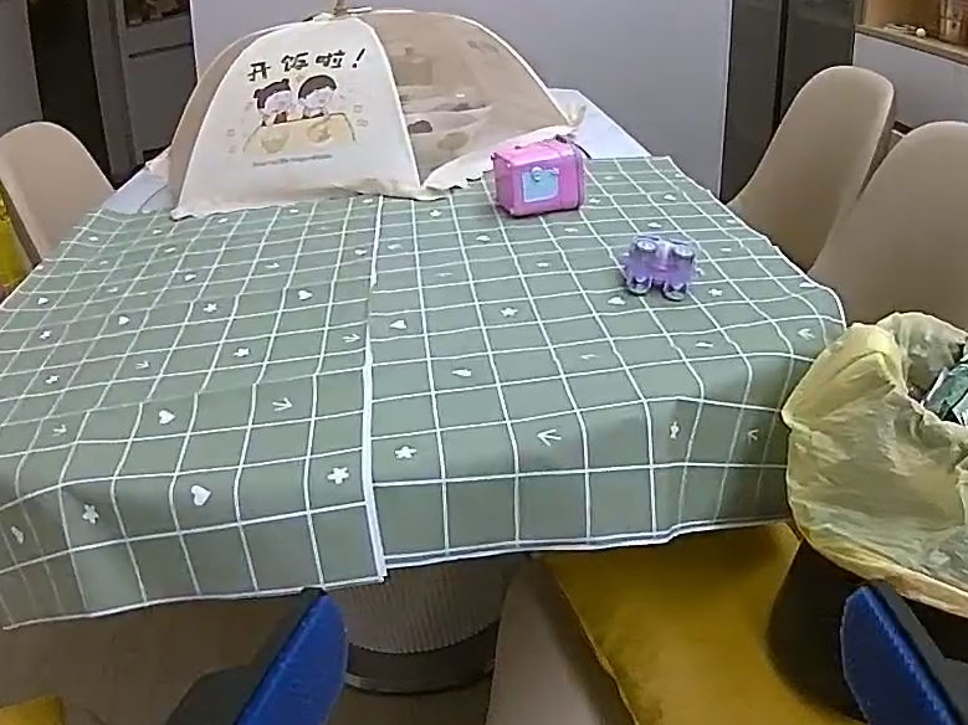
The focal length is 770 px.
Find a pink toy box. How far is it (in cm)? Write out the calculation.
Position in the image: (538, 175)
Endpoints: (492, 183), (583, 170)
Size in pixels = √((583 − 492)² + (183 − 170)²) = 92 px
True size ≈ 10.8 cm
Distance = focal length × true size / size in pixels = 770 × 10.8 / 92 = 90.4 cm
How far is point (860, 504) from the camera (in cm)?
47.4
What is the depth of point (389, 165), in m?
0.95
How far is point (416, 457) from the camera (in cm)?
50.0
